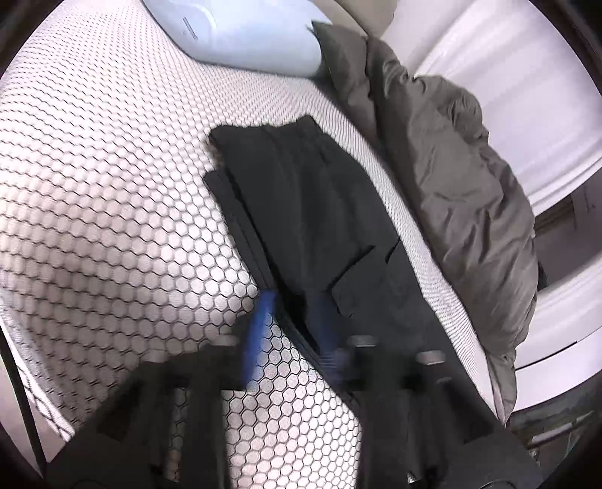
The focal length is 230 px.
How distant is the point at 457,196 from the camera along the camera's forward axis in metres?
0.496

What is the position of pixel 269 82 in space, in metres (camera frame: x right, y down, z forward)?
(-0.050, -0.289, 0.347)

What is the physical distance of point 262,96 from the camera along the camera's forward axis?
31.0 cm

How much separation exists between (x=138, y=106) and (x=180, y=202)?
0.129 meters

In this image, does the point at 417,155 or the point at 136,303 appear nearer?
the point at 136,303

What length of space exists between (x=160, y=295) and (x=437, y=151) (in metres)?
0.631

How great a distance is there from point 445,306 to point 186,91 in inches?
24.64

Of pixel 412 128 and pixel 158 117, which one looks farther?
pixel 412 128

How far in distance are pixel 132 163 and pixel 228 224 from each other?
10.3 centimetres

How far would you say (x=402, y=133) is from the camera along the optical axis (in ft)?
1.523

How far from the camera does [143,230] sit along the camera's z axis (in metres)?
0.139

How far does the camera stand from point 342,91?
448 mm

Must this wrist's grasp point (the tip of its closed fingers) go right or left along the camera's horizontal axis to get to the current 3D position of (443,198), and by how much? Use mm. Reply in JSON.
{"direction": "right", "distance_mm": 363}

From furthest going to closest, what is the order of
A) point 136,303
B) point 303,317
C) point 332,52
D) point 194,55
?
point 332,52 → point 194,55 → point 303,317 → point 136,303

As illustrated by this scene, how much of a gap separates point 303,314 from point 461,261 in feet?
1.704

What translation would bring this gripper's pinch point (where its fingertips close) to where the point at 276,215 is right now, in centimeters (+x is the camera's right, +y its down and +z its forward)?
(-1.6, -5.5, 5.1)

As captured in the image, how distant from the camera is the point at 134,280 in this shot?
12.2cm

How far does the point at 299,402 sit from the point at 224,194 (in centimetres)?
18.0

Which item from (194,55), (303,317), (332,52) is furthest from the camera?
(332,52)

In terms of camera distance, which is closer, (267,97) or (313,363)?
(313,363)

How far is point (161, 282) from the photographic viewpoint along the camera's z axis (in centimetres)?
13.4

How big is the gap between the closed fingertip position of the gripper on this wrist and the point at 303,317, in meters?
0.047

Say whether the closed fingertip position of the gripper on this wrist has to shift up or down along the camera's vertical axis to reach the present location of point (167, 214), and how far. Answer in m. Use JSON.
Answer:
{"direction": "up", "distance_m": 0.055}

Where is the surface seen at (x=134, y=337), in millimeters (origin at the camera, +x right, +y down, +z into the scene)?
(-99, 58, 107)

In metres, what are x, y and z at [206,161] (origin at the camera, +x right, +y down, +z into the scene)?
(-0.085, -0.075, 0.198)

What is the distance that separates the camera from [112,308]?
0.105m

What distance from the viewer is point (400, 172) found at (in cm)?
49.2
